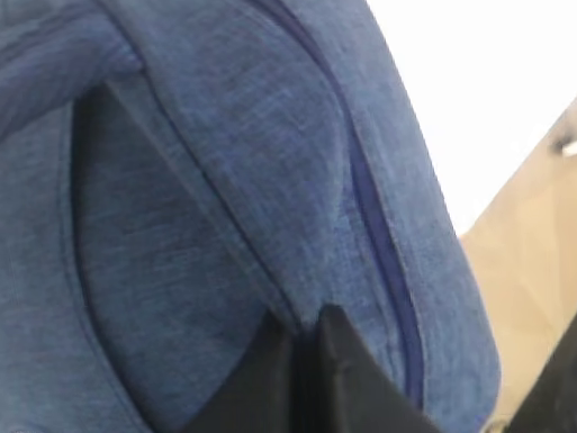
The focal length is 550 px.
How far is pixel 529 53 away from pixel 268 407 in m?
0.603

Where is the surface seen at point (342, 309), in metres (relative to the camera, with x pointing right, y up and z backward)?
(0.011, -0.019, -0.114)

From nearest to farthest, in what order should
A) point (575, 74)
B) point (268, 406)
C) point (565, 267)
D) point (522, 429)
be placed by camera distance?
1. point (268, 406)
2. point (522, 429)
3. point (575, 74)
4. point (565, 267)

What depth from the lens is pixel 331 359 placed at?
3.66 inches

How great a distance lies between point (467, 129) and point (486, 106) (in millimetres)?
41

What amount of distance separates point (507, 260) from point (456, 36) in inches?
47.80

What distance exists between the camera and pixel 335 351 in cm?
9.5

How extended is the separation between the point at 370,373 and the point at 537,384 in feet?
1.572

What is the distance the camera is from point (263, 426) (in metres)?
0.075

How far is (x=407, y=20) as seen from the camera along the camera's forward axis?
0.509m

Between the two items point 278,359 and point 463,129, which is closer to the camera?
point 278,359

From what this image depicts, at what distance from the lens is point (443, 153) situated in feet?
1.648

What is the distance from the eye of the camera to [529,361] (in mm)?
1573

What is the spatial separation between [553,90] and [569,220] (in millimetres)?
1337

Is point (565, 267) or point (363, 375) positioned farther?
point (565, 267)

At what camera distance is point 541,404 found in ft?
1.605

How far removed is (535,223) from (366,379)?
177.5 centimetres

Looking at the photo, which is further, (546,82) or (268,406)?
(546,82)

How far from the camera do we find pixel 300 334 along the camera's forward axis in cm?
10.2

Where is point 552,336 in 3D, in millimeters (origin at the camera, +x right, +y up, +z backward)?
(774, -352, -1638)

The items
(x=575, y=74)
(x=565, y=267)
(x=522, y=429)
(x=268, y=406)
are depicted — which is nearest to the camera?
(x=268, y=406)

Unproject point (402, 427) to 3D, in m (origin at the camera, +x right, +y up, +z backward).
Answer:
(0.015, -0.028, -0.074)

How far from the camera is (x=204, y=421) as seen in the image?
76 mm
